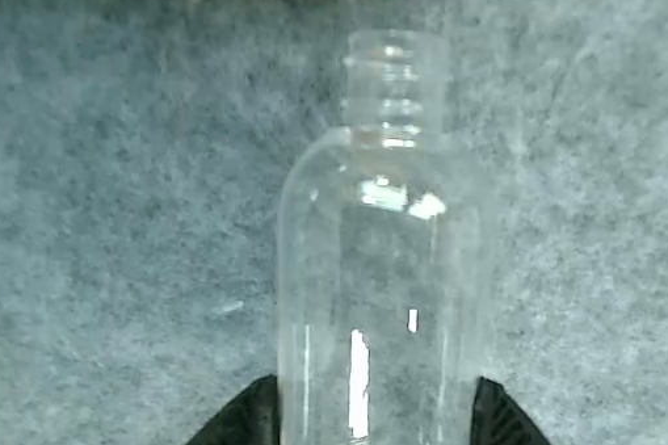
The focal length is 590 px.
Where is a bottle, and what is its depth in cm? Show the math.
Location: (379, 239)
Edges: (278, 316), (477, 320)
Apparent span = √((477 − 278)² + (320 − 316)²) = 199 px
Physical span ≈ 4.4 cm
Depth = focal length × physical span / apparent span = 590 × 4.4 / 199 = 13.0 cm
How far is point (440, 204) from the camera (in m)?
0.118
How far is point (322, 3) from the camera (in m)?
0.118
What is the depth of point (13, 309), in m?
0.138
